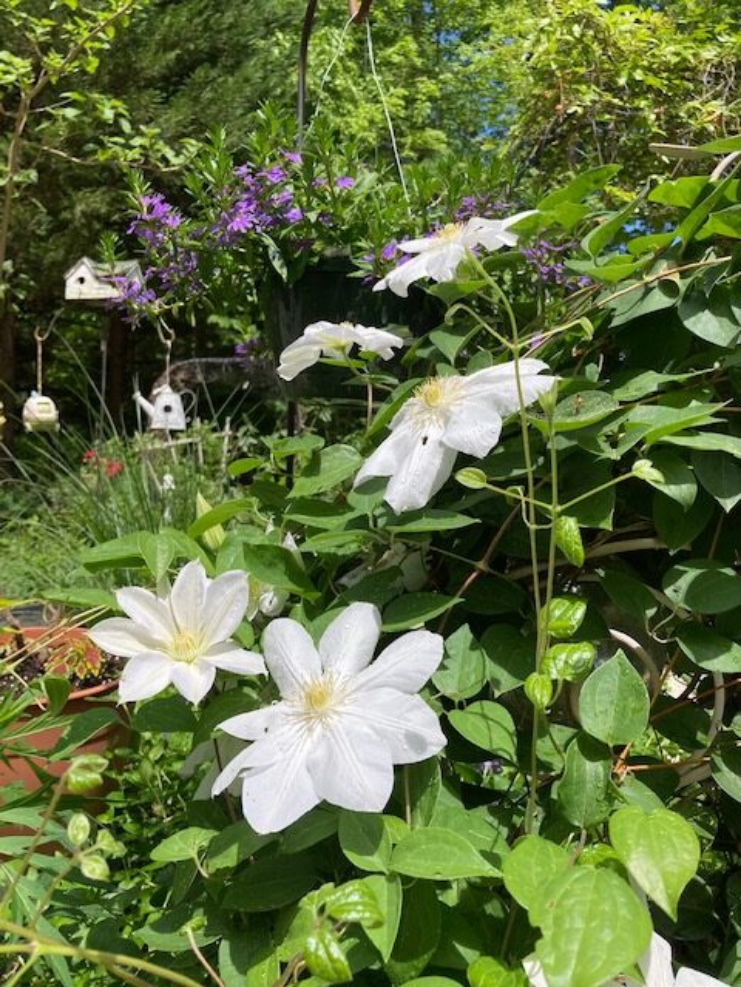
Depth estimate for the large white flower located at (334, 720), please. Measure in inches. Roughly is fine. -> 33
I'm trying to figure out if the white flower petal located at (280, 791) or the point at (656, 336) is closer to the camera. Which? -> white flower petal located at (280, 791)
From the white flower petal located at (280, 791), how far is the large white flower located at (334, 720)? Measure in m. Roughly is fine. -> 0.06
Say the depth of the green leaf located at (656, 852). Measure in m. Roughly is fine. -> 0.77
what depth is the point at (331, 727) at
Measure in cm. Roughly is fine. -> 83
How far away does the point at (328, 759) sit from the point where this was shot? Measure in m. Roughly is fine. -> 0.81
